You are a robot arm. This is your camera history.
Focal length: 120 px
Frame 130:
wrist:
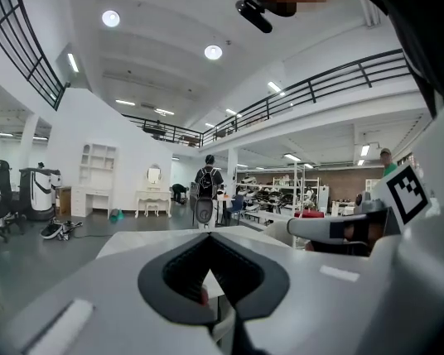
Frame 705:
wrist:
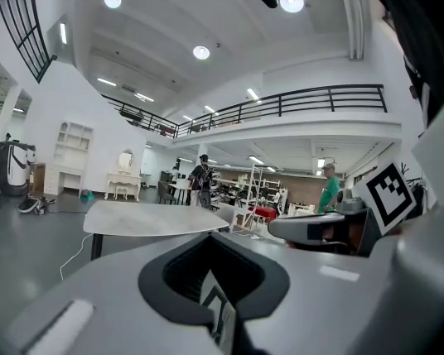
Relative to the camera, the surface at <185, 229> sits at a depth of 0.9 m.
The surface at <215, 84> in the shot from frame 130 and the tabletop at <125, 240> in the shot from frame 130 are 6.7 m apart.
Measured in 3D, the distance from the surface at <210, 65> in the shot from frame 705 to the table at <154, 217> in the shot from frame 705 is 6.0 m.
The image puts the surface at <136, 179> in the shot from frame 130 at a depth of 3.1 m.
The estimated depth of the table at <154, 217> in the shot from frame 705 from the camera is 0.9 m.
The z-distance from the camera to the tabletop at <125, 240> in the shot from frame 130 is 0.6 m.
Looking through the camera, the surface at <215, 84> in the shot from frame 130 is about 5.1 m away.
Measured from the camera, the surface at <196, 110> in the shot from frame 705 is 7.4 m away.
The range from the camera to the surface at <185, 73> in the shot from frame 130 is 4.3 m.
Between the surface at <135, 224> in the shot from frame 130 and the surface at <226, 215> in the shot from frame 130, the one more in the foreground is the surface at <135, 224> in the shot from frame 130.
